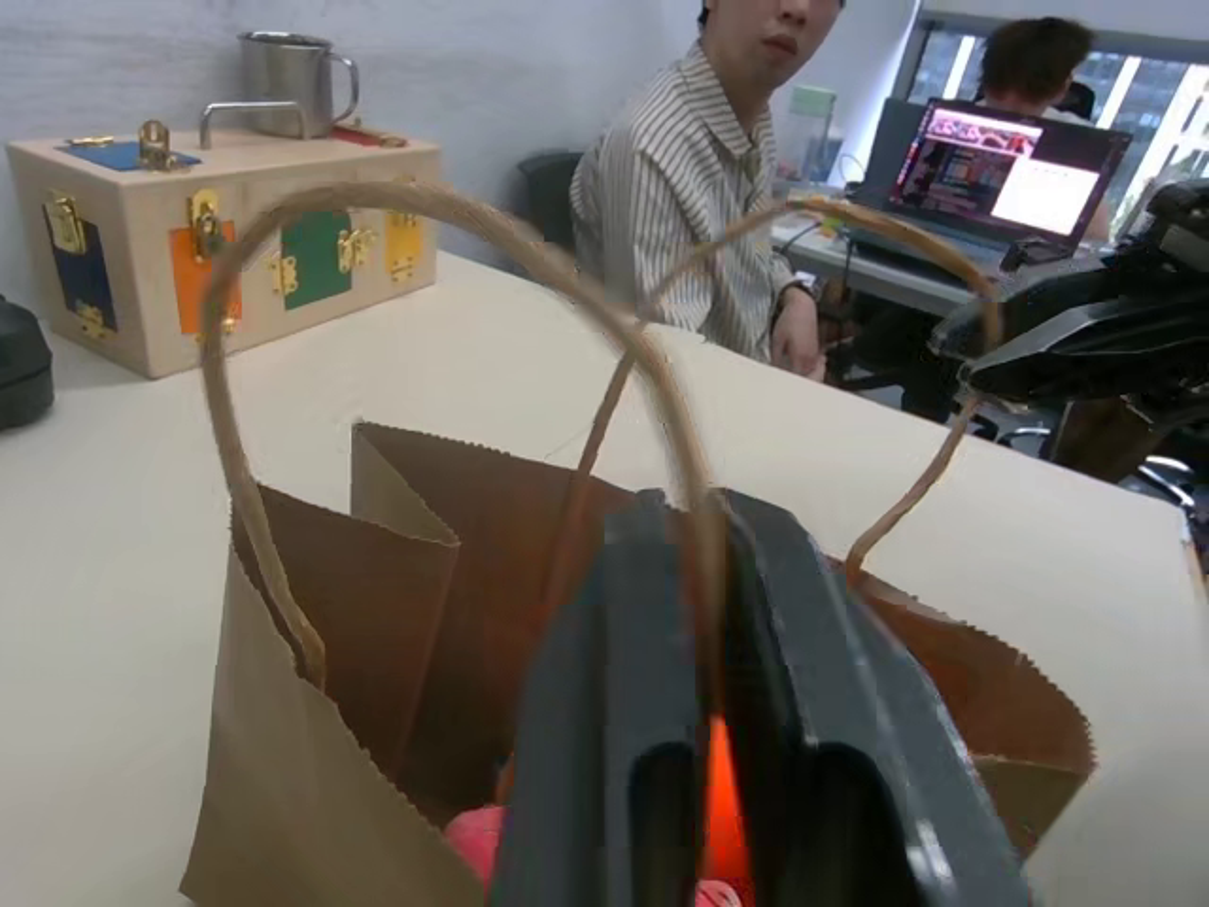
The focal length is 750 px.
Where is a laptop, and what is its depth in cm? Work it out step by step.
Pixel: (988, 178)
Opposite edges: (916, 130), (1091, 219)
Span in the image = sqrt((1091 - 916)**2 + (219 - 130)**2) = 196 px
True span ~ 31.3 cm
Distance from the camera = focal length * true span / span in the image = 750 * 31.3 / 196 = 119.8 cm
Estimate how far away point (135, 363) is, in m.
0.574
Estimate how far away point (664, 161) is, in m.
1.014
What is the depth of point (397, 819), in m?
0.131
